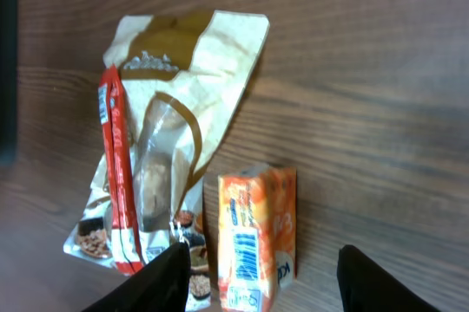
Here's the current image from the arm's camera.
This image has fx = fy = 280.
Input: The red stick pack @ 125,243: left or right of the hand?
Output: Left, as far as I can tell.
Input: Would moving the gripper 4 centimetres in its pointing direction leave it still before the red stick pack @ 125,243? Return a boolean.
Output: True
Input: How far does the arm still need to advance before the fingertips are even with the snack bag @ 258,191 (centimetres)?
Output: Something like 4.6 centimetres.
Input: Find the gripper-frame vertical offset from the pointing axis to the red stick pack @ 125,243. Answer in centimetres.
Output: It's 7.1 centimetres down in the gripper's frame.
